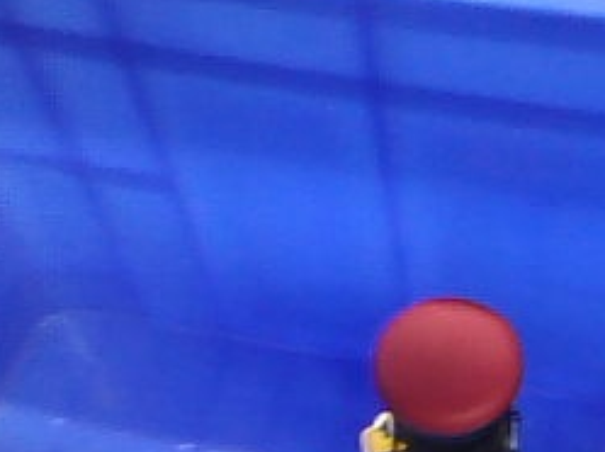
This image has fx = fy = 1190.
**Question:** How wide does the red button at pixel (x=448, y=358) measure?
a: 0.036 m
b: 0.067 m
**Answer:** a

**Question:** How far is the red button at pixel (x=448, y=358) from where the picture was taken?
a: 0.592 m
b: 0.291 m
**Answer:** b

